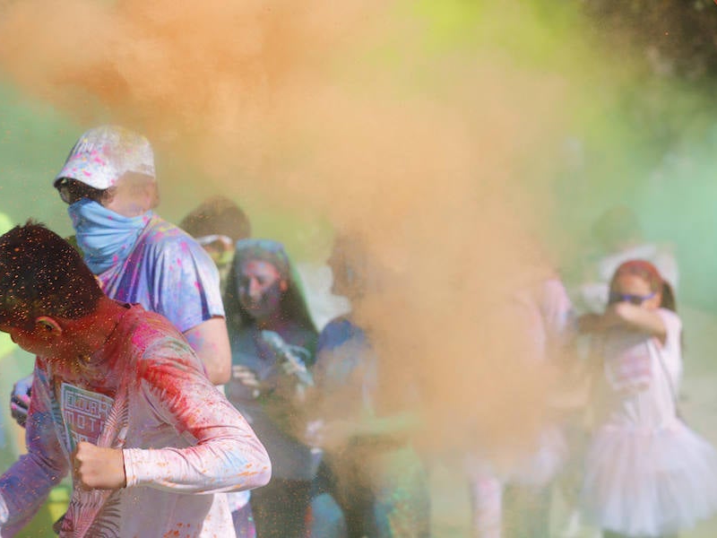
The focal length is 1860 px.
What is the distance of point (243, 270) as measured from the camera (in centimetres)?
674

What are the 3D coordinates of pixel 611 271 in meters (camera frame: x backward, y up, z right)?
(-7.89, -0.01, 1.07)

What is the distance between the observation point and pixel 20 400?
6261 mm

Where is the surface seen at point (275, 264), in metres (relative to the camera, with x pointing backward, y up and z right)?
(-6.84, 0.02, -0.30)

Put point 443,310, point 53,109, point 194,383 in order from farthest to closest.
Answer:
point 443,310 > point 53,109 > point 194,383

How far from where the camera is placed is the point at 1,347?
6.30 meters

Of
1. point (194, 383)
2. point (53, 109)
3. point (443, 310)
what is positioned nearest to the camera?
point (194, 383)

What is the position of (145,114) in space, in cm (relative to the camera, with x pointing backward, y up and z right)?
(-637, 53, -73)

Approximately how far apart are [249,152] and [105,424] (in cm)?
240

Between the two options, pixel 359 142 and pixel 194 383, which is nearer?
pixel 194 383

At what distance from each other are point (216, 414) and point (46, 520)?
2347 millimetres

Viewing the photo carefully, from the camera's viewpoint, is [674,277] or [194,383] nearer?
[194,383]

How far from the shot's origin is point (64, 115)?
6.22 m

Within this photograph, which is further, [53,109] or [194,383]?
[53,109]

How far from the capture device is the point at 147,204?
20.5ft

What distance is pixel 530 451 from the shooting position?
763 cm

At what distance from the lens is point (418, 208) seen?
7261 millimetres

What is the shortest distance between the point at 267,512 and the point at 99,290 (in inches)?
93.7

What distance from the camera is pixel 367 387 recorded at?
710cm

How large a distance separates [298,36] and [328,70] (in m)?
0.18

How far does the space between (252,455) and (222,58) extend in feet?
9.22

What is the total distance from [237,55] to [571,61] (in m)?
1.80

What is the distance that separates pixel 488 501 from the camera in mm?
7553
